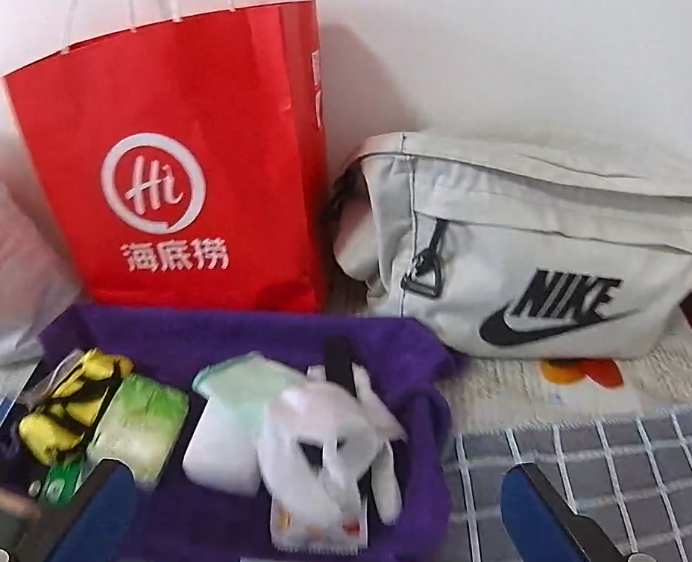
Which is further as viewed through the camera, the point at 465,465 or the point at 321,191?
the point at 321,191

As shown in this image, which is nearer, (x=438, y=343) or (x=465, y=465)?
(x=465, y=465)

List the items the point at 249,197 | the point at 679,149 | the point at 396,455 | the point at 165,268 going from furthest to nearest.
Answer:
1. the point at 679,149
2. the point at 165,268
3. the point at 249,197
4. the point at 396,455

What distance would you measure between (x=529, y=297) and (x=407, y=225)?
0.358 ft

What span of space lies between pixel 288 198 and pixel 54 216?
0.21 metres

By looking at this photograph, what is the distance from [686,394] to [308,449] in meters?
0.35

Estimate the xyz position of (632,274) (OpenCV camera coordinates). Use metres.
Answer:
(0.233, -0.012, 0.322)

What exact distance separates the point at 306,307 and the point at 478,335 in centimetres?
14.5

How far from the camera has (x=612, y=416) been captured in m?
0.32

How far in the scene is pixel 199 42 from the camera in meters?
0.26

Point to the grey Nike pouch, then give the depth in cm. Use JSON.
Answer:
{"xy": [526, 255], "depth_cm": 32.5}

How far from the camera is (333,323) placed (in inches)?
14.63

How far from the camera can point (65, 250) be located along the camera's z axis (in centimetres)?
40.9

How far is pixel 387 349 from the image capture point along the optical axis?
35.5 centimetres

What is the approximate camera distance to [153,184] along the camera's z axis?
1.047 ft

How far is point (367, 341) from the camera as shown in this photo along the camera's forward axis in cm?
36.5

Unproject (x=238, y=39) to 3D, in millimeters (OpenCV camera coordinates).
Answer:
(-65, -156, 260)

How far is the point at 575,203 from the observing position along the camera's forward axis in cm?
31.7

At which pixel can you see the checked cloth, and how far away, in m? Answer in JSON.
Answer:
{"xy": [608, 486], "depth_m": 0.276}
